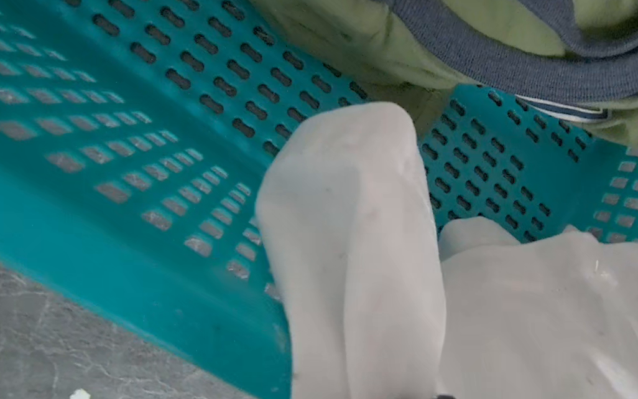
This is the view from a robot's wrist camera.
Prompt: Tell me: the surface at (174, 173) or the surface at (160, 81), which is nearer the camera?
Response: the surface at (174, 173)

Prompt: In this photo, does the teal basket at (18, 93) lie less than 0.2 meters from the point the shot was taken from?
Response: yes

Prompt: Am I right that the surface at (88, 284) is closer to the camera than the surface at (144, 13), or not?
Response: yes

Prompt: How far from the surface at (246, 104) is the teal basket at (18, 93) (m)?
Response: 0.088 meters

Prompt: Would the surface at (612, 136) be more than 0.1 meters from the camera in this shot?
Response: yes

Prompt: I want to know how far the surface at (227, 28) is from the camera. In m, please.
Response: 0.190 meters

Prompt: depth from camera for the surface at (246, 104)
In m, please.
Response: 0.192 meters

